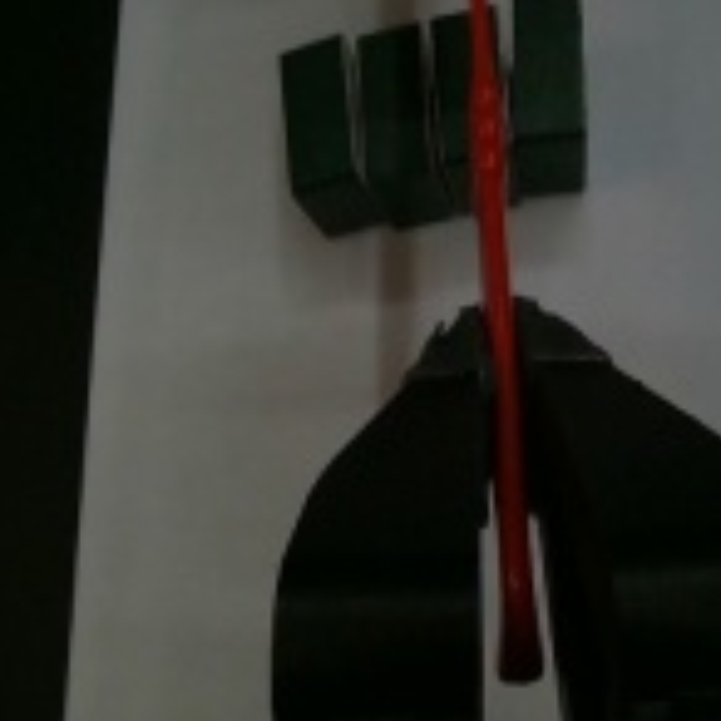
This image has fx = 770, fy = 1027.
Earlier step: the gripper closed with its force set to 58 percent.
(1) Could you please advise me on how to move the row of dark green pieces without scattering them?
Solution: Please support the row from both ends and move it slowly so the pieces stay together.
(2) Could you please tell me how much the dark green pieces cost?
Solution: Sorry, the photo can't show that.
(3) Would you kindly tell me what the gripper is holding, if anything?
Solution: A thin, red, stick-like object.
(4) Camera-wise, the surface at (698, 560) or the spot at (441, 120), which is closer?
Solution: surface at (698, 560)
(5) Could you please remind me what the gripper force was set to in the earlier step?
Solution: The gripper force was set to 58 percent.
